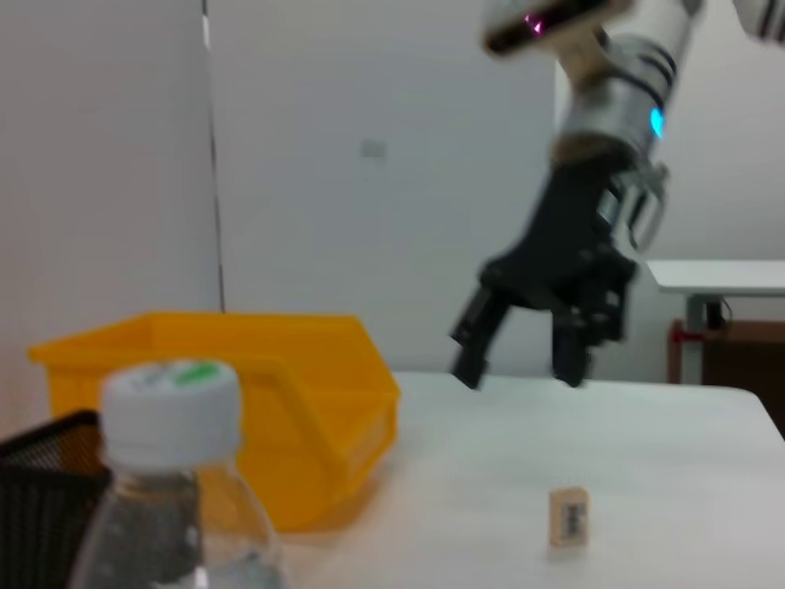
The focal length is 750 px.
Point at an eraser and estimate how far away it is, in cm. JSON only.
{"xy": [567, 517], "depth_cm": 43.8}
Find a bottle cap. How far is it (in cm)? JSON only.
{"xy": [169, 398], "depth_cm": 16.4}
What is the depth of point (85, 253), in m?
0.678
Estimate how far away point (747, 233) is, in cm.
251.5
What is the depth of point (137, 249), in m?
0.750
